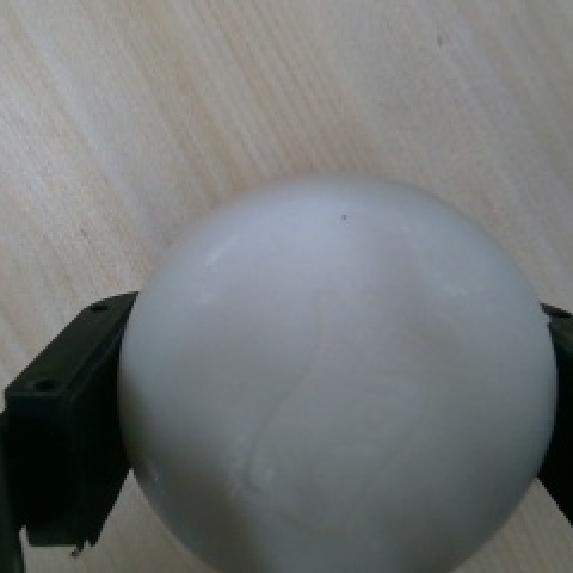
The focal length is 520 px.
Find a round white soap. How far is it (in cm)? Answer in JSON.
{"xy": [337, 366], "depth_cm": 6.8}
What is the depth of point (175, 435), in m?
0.072
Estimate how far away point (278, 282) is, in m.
0.068
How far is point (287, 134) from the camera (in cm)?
12.0
